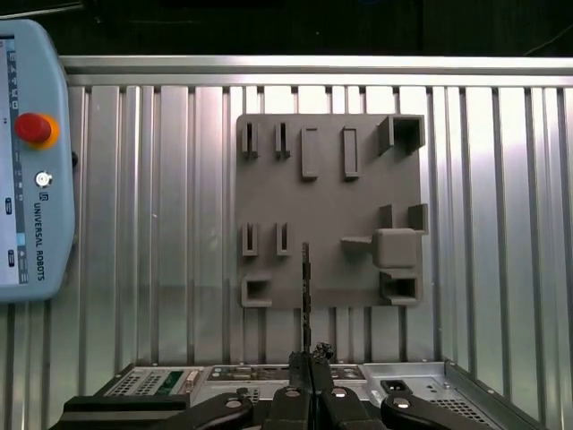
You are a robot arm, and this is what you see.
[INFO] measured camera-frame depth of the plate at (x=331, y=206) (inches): 15.6
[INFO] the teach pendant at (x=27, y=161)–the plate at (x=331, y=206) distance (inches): 12.7
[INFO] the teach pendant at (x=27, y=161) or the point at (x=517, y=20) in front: teach pendant at (x=27, y=161)
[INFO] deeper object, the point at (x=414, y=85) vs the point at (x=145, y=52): point at (x=145, y=52)
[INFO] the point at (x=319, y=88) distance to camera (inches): 16.1
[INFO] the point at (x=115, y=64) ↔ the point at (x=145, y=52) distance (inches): 35.2
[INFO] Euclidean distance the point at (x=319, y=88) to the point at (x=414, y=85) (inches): 4.4
